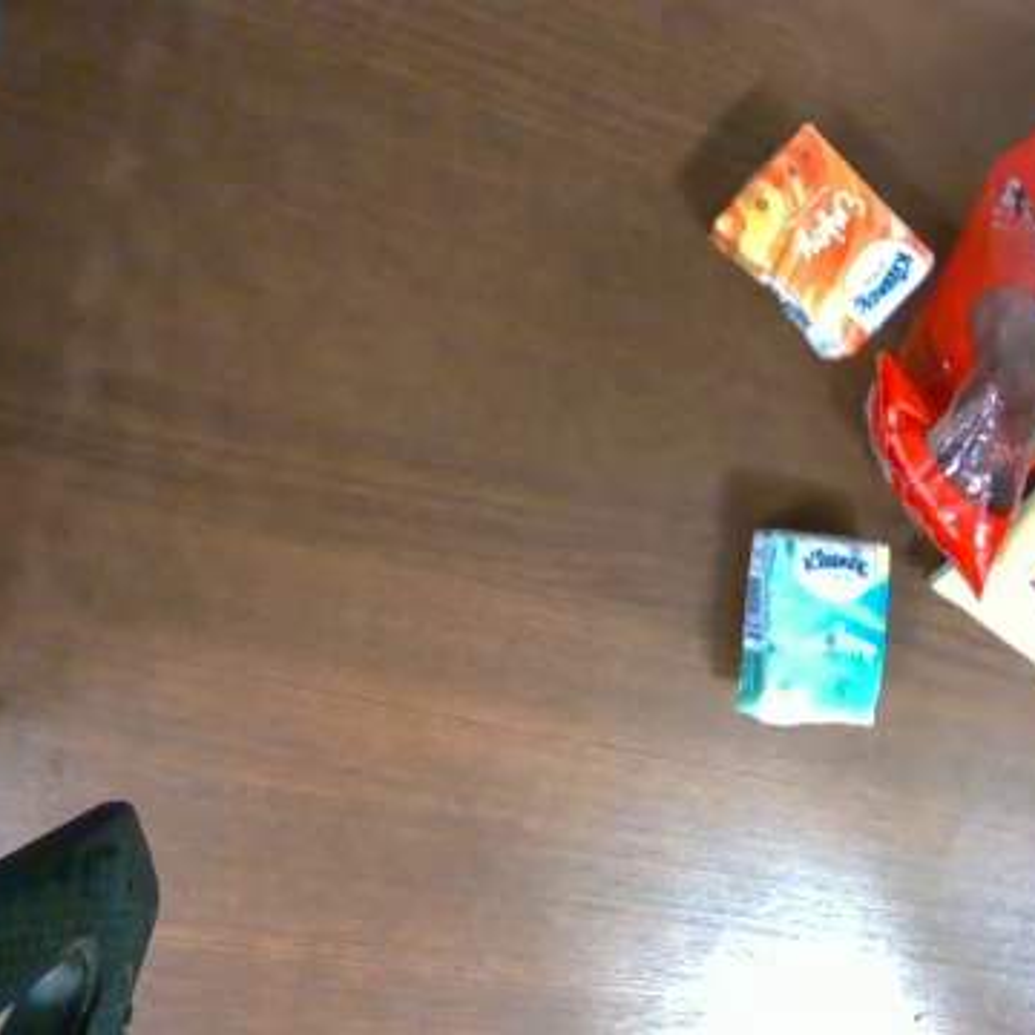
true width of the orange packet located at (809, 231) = 7 centimeters
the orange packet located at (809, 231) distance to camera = 35 centimeters
